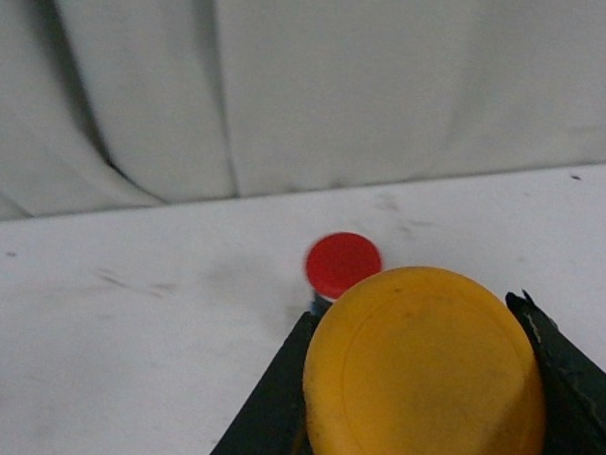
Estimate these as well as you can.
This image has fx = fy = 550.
camera-to-point at column 242, row 55 distance	26.9 cm
greater camera distance (the point at column 472, row 355, the point at column 437, row 186)	the point at column 437, row 186
camera-to-point at column 486, row 373 distance	7.8 cm
more distant: the point at column 526, row 346 or the point at column 462, row 228	the point at column 462, row 228
the point at column 478, row 205 depth value	37.7 cm
